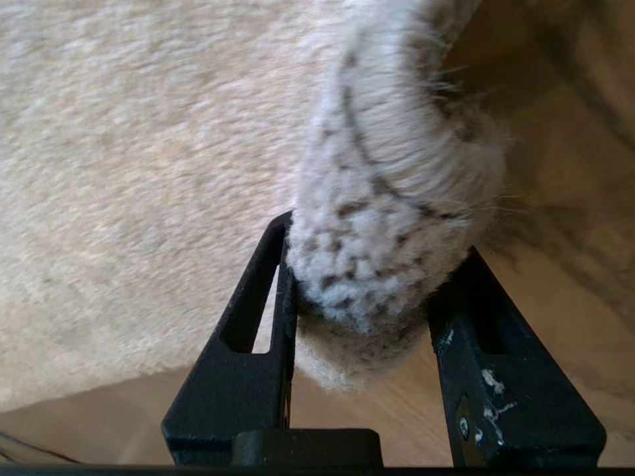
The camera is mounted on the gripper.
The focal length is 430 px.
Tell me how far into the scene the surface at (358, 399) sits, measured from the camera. The distance between the lens and the surface at (358, 399) is 30.0 cm.
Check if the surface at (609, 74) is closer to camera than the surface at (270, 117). Yes.
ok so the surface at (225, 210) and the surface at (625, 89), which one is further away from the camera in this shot Of the surface at (225, 210) and the surface at (625, 89), the one with the larger depth is the surface at (225, 210).
